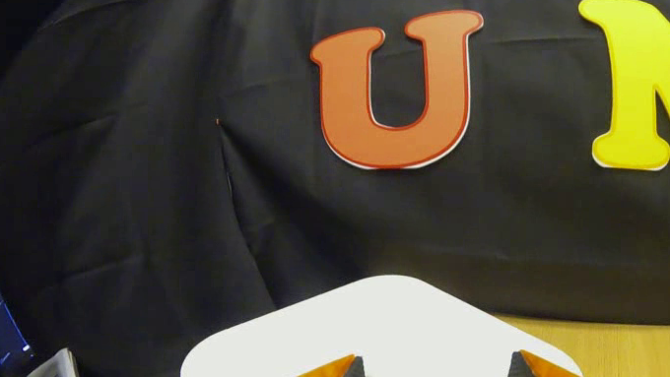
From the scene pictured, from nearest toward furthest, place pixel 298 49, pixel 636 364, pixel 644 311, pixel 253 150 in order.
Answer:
1. pixel 636 364
2. pixel 644 311
3. pixel 298 49
4. pixel 253 150

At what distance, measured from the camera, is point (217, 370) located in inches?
6.35

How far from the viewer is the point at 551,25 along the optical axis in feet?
1.02

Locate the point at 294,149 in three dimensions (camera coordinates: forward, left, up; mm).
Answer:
(587, 79, 84)

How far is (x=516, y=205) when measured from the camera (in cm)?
38.1

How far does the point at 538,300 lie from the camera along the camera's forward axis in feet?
1.32

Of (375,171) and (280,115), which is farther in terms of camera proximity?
(280,115)

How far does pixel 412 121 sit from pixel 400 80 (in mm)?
78

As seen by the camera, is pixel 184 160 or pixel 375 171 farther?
pixel 184 160

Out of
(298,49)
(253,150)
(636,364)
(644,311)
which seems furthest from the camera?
(253,150)

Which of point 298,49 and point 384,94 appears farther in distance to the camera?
point 298,49

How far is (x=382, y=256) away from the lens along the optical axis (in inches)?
21.33

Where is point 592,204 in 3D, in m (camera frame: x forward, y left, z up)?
(0.313, -0.334, -0.011)

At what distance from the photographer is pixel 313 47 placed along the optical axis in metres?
0.54

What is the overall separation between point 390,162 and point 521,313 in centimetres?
37.8

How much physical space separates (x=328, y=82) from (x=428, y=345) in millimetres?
489

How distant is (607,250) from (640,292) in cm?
11.8

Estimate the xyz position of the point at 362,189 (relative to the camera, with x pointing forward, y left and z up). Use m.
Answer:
(0.521, -0.044, -0.002)

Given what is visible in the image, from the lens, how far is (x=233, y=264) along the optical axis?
70.1 cm

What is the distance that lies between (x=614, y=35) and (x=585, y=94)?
117 millimetres

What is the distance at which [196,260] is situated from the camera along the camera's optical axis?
2.219 ft

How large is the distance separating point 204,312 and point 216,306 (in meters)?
0.04

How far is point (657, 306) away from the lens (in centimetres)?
26.4
